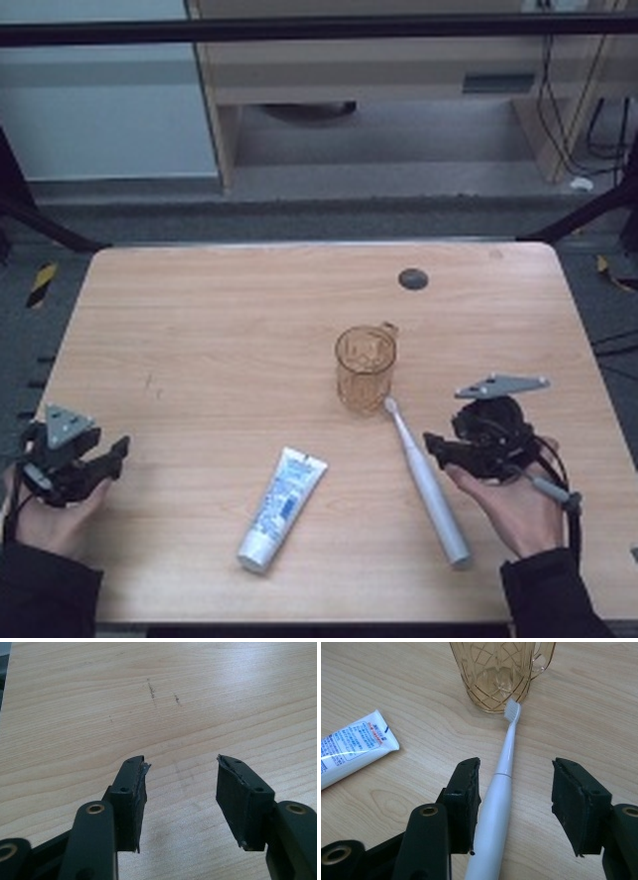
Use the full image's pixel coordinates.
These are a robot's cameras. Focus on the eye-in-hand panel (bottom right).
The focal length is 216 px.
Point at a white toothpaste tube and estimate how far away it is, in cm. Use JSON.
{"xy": [335, 758], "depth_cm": 19.9}
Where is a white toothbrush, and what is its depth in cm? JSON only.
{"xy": [501, 786], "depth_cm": 18.1}
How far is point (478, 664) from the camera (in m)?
0.171
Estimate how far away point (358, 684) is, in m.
0.270
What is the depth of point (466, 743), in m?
0.221
